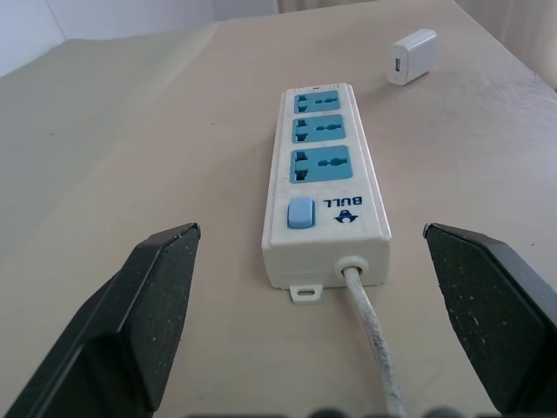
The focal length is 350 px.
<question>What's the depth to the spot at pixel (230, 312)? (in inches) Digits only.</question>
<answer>6.2</answer>
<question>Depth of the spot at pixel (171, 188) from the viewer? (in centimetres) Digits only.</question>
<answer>24.2</answer>
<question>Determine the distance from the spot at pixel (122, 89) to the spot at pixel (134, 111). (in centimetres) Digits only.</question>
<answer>8.7</answer>
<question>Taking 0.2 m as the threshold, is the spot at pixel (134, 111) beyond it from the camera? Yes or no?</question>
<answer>Yes.</answer>
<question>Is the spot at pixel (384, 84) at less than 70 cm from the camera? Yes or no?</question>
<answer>Yes.</answer>
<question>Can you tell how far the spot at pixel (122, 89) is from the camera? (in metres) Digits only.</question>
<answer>0.423</answer>
